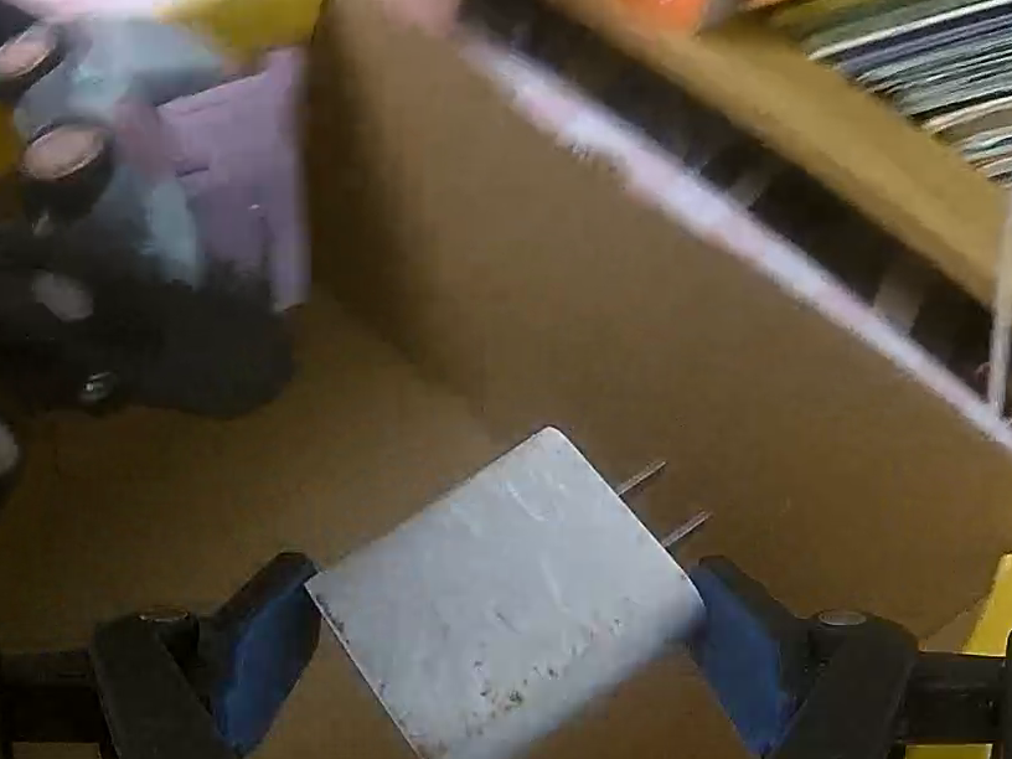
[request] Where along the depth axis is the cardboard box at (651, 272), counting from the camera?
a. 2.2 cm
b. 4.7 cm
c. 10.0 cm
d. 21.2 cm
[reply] d.
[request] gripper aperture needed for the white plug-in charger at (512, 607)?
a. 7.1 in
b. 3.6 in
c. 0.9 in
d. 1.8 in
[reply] d.
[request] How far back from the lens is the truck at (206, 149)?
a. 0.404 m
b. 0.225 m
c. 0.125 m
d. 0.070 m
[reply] c.
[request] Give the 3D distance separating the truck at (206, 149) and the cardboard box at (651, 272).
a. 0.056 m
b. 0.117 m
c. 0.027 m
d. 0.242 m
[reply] b.
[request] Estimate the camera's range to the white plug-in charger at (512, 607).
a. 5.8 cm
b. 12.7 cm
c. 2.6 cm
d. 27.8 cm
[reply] b.
